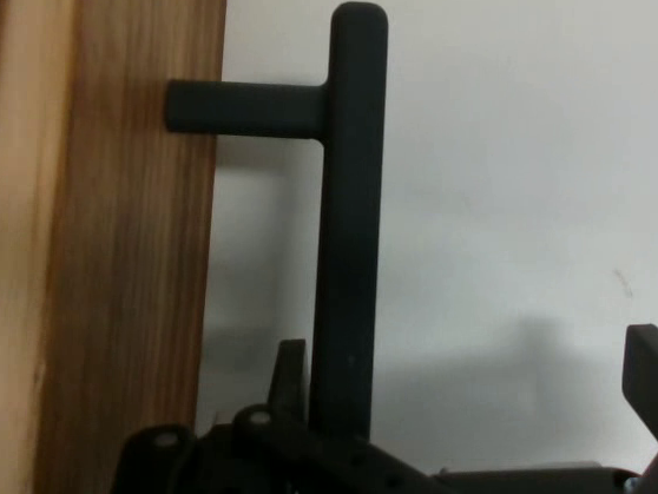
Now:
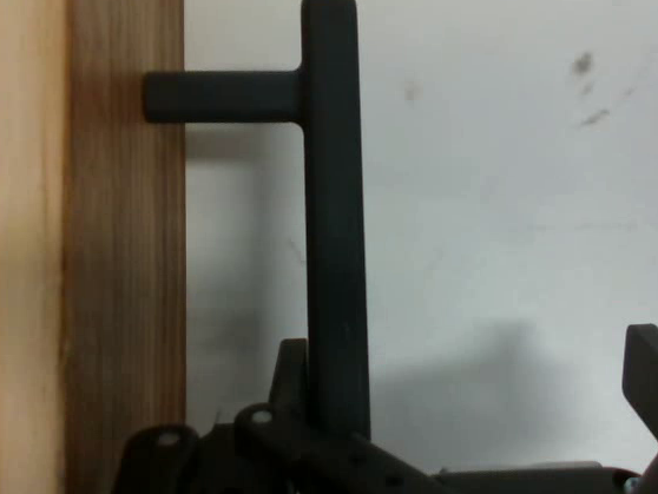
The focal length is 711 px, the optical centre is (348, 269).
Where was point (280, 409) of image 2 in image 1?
on the gripper
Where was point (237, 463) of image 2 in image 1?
moved
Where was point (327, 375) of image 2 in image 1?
moved
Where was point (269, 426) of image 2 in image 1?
on the gripper
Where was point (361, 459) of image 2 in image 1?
on the gripper
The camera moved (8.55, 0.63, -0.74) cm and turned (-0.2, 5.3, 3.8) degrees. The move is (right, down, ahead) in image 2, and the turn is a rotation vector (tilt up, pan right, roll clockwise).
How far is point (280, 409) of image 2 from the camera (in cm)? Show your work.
Same point in image 1: it moves with the camera, so can't triangulate
Estimated depth ≈ 13.4 cm
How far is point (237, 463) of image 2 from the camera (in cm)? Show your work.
Same point in image 1: it moved, so can't triangulate
Estimated depth ≈ 13.1 cm
